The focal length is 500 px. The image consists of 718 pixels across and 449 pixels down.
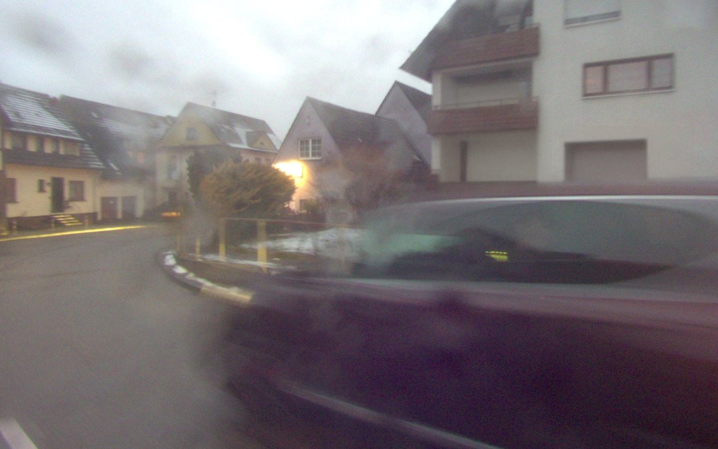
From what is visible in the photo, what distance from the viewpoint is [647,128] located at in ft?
57.0

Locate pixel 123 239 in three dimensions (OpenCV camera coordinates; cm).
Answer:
(-1144, 71, 2444)

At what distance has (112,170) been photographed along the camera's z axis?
126 feet

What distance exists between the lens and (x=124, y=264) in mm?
14461

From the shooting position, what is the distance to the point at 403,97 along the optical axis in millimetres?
35856

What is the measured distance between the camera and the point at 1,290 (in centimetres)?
939

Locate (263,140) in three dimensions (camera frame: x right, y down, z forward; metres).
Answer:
(-9.94, -8.64, 52.02)

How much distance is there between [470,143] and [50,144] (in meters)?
26.5

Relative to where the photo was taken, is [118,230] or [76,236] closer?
[76,236]

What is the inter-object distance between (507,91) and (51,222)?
94.1 feet

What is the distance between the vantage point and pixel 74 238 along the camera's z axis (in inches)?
966

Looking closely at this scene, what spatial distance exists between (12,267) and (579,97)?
1903cm

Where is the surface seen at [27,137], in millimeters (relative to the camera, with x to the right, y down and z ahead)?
(-19850, -5103, 29973)

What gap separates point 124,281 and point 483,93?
2062cm

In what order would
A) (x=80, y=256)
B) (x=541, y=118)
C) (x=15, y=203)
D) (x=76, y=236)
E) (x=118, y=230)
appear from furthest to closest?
1. (x=118, y=230)
2. (x=15, y=203)
3. (x=76, y=236)
4. (x=541, y=118)
5. (x=80, y=256)

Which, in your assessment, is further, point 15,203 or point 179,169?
point 179,169

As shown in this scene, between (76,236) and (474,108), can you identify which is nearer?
(474,108)

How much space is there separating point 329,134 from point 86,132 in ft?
77.7

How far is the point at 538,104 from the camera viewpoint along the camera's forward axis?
19.2 m

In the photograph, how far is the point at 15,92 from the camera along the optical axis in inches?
1318

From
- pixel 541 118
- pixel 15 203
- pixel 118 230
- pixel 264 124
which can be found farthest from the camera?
pixel 264 124

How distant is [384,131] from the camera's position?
33297 mm

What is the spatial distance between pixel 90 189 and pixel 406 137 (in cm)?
2280
